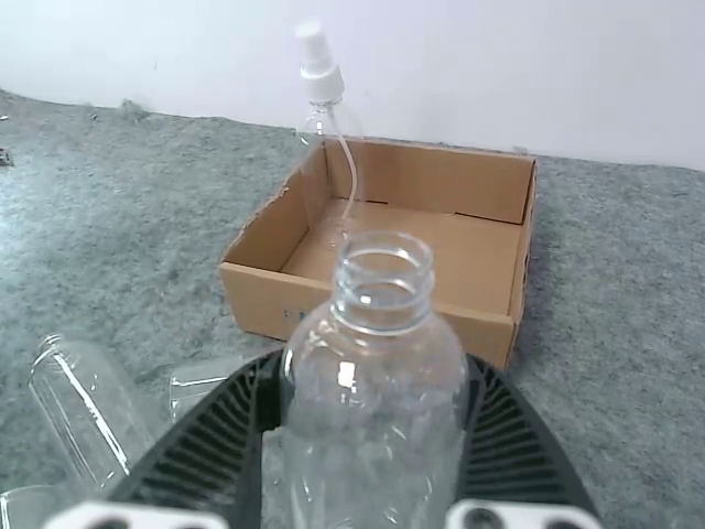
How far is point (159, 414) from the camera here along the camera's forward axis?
0.270m

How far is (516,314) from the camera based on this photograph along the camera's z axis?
248 millimetres

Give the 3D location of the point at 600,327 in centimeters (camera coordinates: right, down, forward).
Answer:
(14.5, 3.8, 30.3)

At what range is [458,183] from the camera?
1.197 ft

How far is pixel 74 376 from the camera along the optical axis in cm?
28.9

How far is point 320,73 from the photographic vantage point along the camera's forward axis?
283 mm

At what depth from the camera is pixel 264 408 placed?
112mm

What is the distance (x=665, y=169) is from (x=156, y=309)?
415 mm

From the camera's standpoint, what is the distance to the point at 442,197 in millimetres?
378

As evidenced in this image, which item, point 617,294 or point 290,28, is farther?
point 290,28

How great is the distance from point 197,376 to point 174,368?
0.016m

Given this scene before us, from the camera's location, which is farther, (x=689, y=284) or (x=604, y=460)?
(x=689, y=284)

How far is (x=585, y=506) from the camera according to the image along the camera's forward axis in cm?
7.7

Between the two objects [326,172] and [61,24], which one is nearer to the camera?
[326,172]

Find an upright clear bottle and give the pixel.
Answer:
(375, 376)

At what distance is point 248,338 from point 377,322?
0.210m

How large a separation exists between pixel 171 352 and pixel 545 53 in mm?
353

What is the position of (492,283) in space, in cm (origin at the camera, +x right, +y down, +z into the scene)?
(8.6, 1.2, 32.9)
